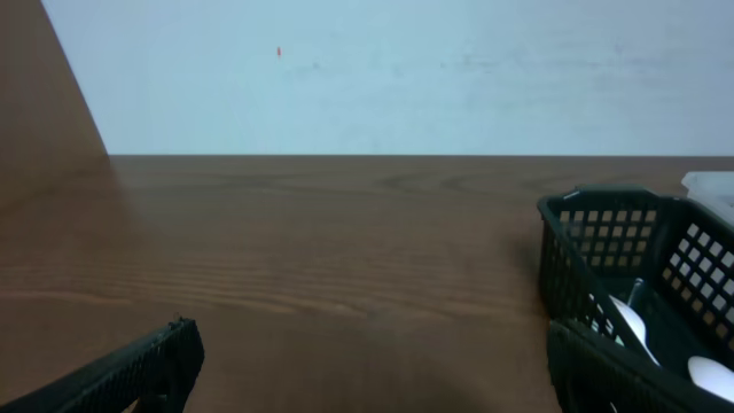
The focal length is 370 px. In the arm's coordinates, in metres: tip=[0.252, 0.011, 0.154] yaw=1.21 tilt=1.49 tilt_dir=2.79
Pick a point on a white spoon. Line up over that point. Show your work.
White spoon: at (712, 376)
Going straight down, the gripper lands: below the picture
Offset right in the picture ≈ 0.223 m
Offset up in the picture ≈ 0.091 m
Picture right, in the arm's axes = (cos(yaw), sin(yaw)) = (cos(1.21), sin(1.21)) = (0.353, 0.936)
Picture up, in the arm's axes = (-sin(yaw), cos(yaw)) = (-0.936, 0.353)
Move = offset right × picture right + offset up × picture up = 0.223 × (0.353, 0.936) + 0.091 × (-0.936, 0.353) = (-0.006, 0.241) m
Goal = tip + move = (0.252, 0.011) + (-0.006, 0.241) = (0.246, 0.252) m
Length of the move = √((-0.006)² + 0.241²) = 0.241 m
Lined up already (within 0.02 m)? 0.241 ≥ 0.02, so no
